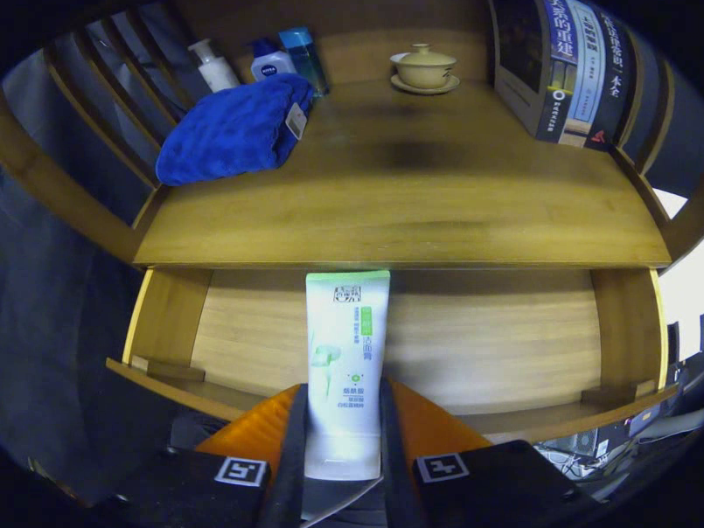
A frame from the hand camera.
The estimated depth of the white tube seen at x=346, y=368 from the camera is 128 mm.
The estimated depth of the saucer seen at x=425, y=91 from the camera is 319 mm.
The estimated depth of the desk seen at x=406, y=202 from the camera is 241 mm.
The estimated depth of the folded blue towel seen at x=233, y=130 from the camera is 264 mm.
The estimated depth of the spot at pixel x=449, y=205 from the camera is 231 mm.
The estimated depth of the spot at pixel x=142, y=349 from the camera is 255 mm.
